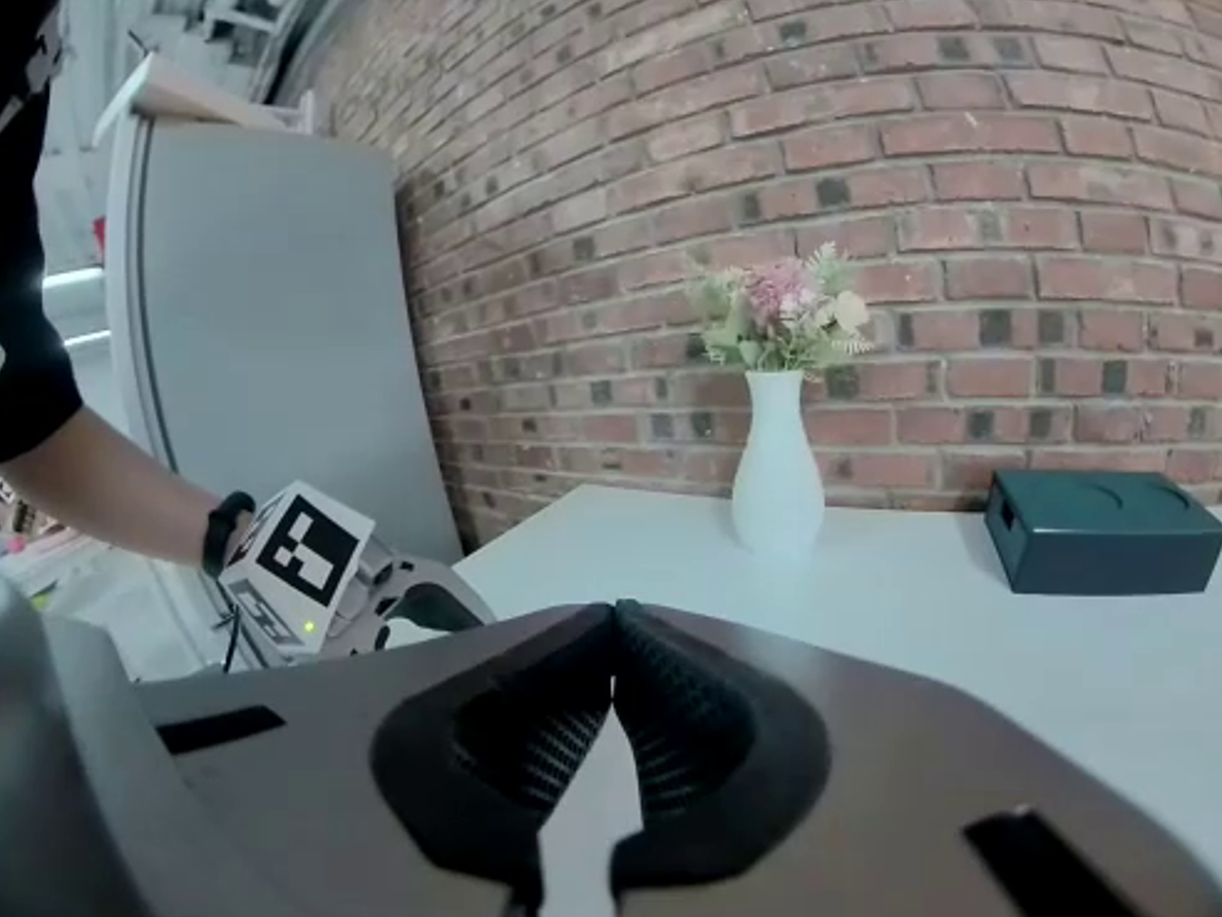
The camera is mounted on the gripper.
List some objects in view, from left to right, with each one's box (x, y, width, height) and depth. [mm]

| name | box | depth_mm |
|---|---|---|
| flower bouquet | [693, 244, 176, 134] | 302 |
| white vase | [733, 370, 92, 187] | 374 |

